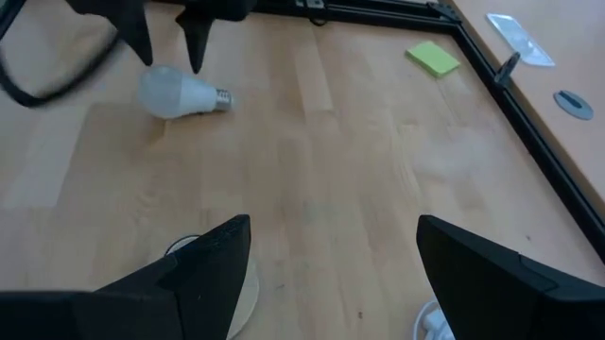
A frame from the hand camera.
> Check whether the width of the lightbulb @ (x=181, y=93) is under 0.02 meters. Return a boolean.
False
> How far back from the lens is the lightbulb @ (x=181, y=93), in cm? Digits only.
32.1
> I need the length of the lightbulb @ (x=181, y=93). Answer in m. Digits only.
0.084
